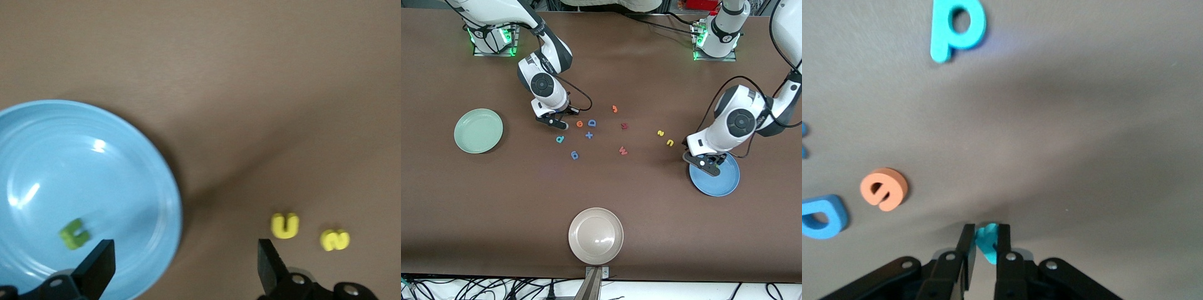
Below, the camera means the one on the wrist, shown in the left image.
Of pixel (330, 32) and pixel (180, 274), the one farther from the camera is pixel (180, 274).
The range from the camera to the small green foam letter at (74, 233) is 0.22m.
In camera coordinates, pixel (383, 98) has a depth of 0.23m.
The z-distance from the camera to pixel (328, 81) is 0.22m.
